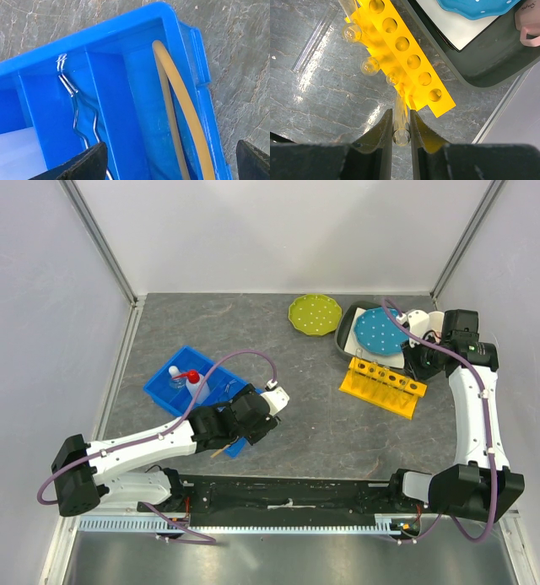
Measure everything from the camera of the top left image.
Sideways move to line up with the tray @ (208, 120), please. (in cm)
3 centimeters to the right
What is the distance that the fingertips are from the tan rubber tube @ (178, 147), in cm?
approximately 12 centimeters
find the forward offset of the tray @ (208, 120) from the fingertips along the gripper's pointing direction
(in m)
approximately 0.04 meters
